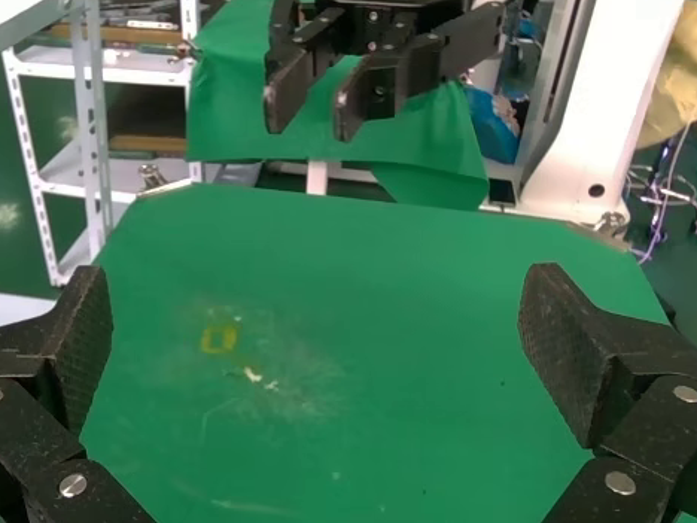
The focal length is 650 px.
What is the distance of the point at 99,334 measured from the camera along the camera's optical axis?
138 mm

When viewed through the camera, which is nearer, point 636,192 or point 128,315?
point 128,315

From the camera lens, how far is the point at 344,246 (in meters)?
0.714

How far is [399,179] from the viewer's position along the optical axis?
4.756 ft

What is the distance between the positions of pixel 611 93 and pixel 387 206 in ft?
3.929

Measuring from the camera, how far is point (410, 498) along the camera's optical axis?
47.1 cm

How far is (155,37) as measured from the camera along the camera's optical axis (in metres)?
1.431

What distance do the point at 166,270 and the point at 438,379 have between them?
0.284 m

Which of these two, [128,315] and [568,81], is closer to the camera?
[128,315]

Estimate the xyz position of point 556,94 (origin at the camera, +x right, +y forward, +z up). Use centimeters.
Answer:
(55.8, 183.0, 45.6)

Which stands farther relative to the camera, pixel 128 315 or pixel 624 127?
pixel 624 127

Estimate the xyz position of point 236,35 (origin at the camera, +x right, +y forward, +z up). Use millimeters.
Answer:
(-237, 1328, 476)

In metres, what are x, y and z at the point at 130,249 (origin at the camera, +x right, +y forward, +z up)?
(-0.230, 0.660, 0.012)

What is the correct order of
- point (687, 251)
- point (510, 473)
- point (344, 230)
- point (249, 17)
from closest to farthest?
point (510, 473) → point (344, 230) → point (249, 17) → point (687, 251)

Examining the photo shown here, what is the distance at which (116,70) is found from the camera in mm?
1359

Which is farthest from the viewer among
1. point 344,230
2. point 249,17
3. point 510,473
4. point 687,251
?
point 687,251

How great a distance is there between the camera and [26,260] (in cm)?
184.6

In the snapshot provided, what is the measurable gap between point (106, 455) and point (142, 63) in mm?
1146

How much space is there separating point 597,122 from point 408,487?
61.15 inches

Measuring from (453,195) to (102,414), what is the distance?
3.398ft

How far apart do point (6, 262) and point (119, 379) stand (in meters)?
1.546

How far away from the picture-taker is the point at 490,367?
1.944ft

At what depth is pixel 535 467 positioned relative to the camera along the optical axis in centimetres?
51.1
